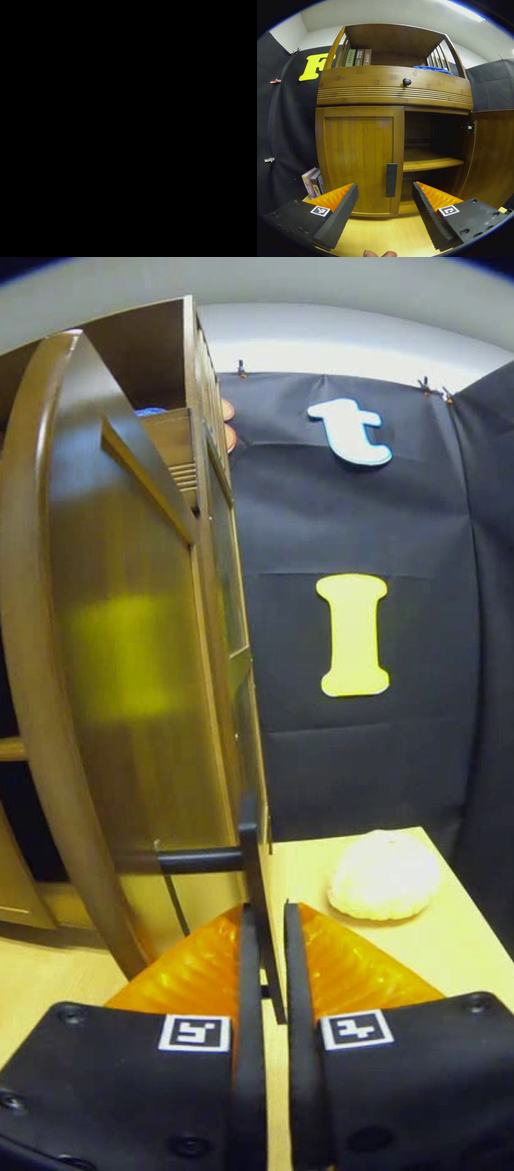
Camera-to-dark vertical handle at (390, 180) range?
Answer:
0.312 m or so.
does the inner shelf at (430, 162) exceed 0.2 m in distance from the camera
Answer yes or no.
Answer:
yes
How far is the round knob at (407, 82) from me, looking through this camera?
Answer:
It's 0.311 m away.
Hey, which is nearer the camera, the wooden shoe cabinet at (392, 94) or the blue cloth at (433, 68)?
Answer:
The wooden shoe cabinet, it seems.
Farther one, the spot at (317, 67) or the spot at (431, 111)?
Answer:
the spot at (317, 67)
Length of the straight line joining the spot at (412, 109) and the dark vertical handle at (390, 180)?
Answer:
Looks like 0.256 m.
